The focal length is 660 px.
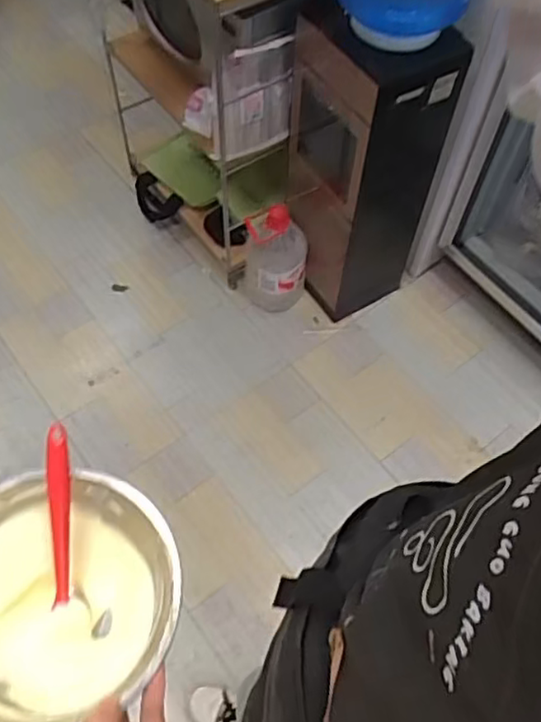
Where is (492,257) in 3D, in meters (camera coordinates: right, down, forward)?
(0.612, -0.286, 1.794)

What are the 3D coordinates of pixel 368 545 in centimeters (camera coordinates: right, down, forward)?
(8.5, 15.9, 56.9)

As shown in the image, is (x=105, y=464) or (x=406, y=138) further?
(x=105, y=464)

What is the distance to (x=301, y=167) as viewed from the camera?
5.262 ft

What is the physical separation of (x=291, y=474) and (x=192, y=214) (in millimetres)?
778

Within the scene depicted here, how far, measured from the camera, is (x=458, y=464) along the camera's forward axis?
5.303 feet

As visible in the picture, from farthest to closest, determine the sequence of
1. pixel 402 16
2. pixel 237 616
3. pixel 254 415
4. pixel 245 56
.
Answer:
pixel 254 415 > pixel 237 616 > pixel 245 56 > pixel 402 16

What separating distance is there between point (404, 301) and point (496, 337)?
10.32 inches

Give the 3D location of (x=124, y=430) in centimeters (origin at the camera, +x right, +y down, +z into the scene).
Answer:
(-36.1, 17.2, 163.5)

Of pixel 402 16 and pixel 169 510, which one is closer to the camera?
pixel 402 16

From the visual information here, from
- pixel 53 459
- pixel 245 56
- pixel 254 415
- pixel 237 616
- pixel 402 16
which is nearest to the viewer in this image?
pixel 53 459

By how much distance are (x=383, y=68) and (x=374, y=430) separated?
85.9cm

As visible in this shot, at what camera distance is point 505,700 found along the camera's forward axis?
0.918ft

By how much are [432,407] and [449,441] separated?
3.99 inches

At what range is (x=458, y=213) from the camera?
165.4cm

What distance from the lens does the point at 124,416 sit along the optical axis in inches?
65.50

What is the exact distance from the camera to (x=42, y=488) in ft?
1.760

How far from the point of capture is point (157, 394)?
169.0 cm

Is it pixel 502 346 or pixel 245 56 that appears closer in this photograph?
pixel 245 56

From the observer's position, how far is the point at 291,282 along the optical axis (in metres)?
1.721

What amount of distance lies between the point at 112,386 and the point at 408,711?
146.8 centimetres

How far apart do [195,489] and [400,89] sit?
987mm

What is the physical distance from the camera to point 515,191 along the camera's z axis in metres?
1.616
